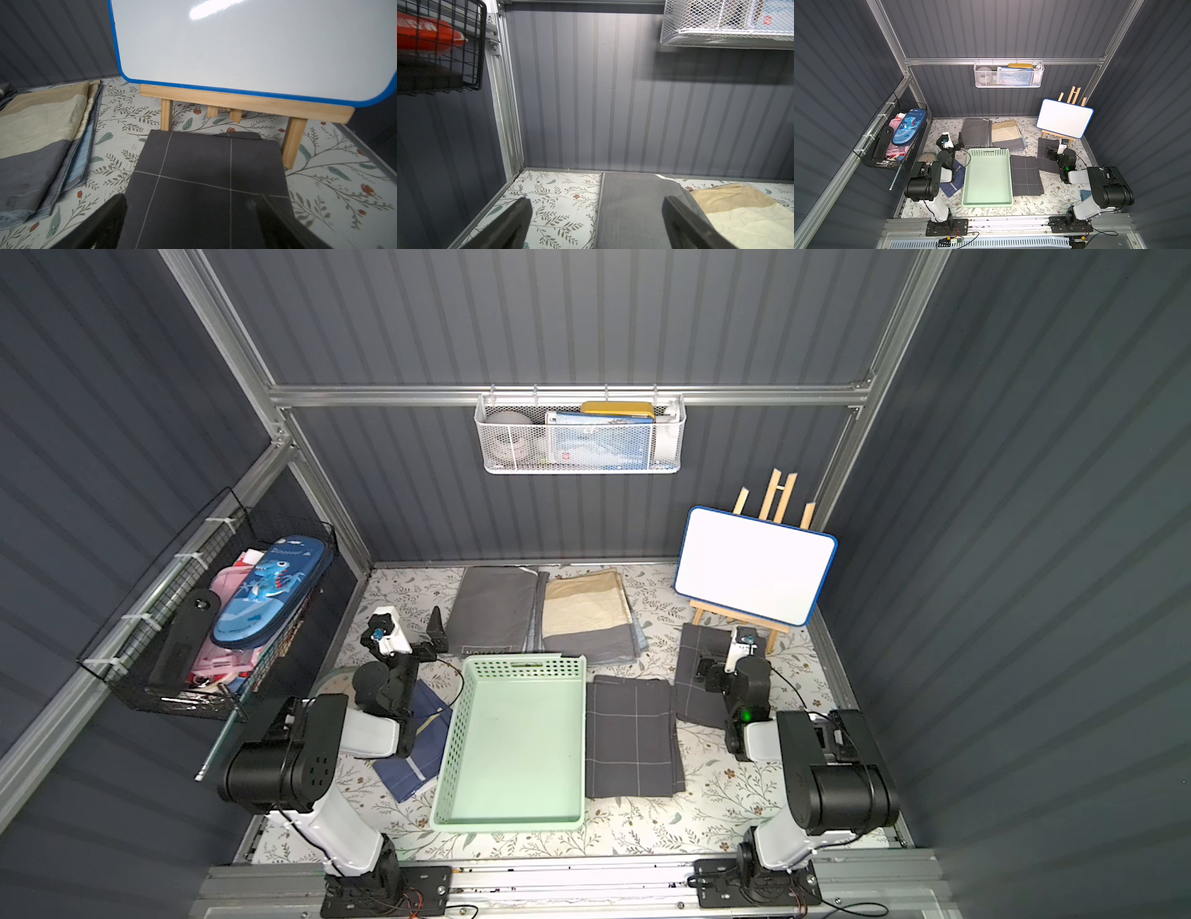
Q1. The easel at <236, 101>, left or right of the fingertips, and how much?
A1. 4.5 cm right

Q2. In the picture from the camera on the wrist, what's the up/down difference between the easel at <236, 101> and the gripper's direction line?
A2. 4.0 cm up

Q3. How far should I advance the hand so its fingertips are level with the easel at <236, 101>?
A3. Approximately 8.2 cm

